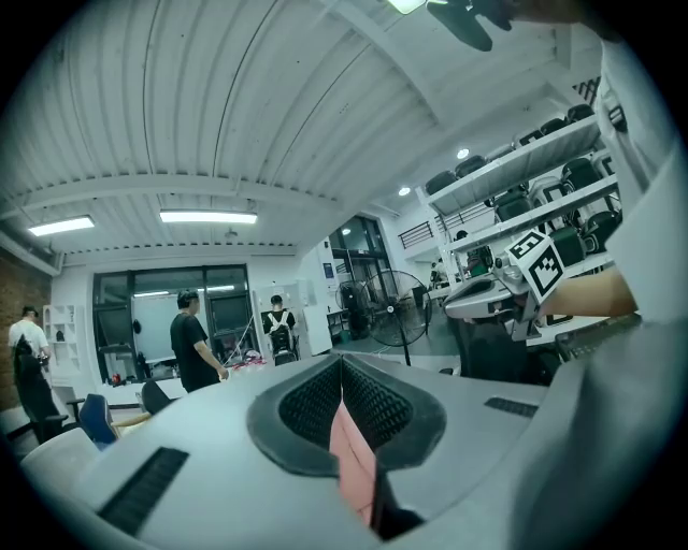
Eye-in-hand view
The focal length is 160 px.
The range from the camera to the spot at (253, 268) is 3368 mm.
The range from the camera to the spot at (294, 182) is 1973 mm.
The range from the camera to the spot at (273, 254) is 3661 mm.
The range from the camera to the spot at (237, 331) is 3006 mm.
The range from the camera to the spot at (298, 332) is 3121 mm.
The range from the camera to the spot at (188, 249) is 2502 mm.
